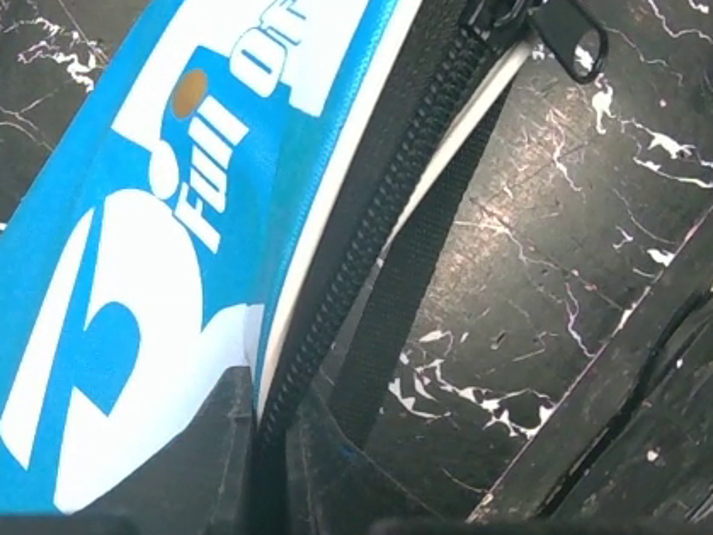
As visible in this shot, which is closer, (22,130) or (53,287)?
(53,287)

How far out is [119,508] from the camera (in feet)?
0.249

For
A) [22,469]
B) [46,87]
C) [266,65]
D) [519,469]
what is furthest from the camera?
[519,469]

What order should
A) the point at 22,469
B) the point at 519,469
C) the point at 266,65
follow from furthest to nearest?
the point at 519,469
the point at 22,469
the point at 266,65

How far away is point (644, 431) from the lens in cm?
41.4

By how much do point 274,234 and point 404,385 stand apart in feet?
0.953

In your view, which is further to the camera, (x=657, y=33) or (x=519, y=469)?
(x=519, y=469)

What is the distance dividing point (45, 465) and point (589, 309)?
313mm

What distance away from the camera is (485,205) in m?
0.387

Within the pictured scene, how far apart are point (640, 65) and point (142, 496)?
1.207 feet

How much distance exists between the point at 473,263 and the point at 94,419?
0.275 meters

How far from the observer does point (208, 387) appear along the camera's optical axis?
12.4 cm

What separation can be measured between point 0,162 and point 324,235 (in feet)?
1.043

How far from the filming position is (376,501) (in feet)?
0.265

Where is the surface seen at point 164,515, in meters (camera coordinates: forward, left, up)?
(0.074, 0.020, -0.026)

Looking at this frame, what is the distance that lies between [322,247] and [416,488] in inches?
12.75

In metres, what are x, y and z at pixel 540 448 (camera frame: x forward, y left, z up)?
(0.409, -0.099, -0.099)

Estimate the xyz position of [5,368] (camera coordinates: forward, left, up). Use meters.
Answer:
(0.167, 0.084, -0.024)

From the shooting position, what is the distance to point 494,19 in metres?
0.105

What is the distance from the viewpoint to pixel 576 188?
1.279 ft

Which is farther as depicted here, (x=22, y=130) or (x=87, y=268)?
(x=22, y=130)

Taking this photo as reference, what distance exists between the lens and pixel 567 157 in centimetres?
38.7

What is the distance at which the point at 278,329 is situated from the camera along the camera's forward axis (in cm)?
10.8
